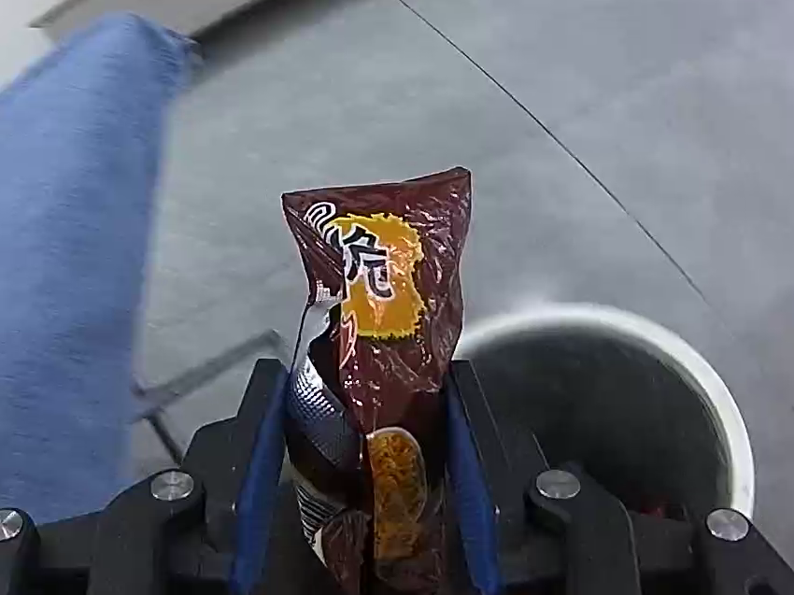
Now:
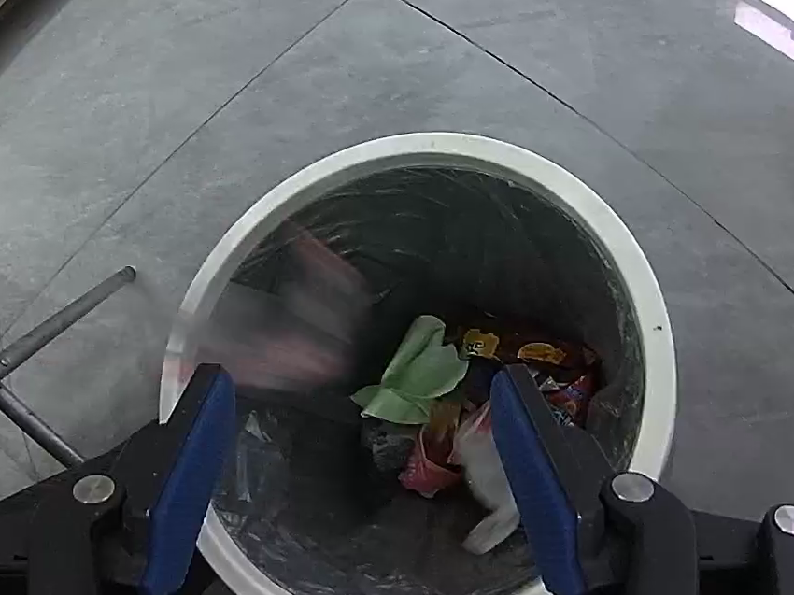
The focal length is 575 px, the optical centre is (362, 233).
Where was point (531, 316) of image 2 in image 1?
[641, 464]
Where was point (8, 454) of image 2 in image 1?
hidden
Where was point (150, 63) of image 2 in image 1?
[323, 146]
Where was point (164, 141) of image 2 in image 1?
hidden
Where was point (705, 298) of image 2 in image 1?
[771, 474]
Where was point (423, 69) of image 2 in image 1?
[578, 224]
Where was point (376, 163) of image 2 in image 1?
[565, 321]
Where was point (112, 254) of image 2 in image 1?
[258, 314]
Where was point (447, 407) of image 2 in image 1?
hidden
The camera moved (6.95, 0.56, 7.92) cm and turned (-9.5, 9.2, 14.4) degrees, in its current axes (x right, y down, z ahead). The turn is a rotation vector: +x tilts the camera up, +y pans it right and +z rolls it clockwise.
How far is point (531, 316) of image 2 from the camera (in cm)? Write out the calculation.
Same point in image 1: (641, 464)
Lens distortion: too large to triangulate
Depth by eye ≈ 35.4 cm
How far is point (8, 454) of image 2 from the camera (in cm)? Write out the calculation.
Same point in image 1: hidden, so can't triangulate
Depth by eye ≈ 67.6 cm
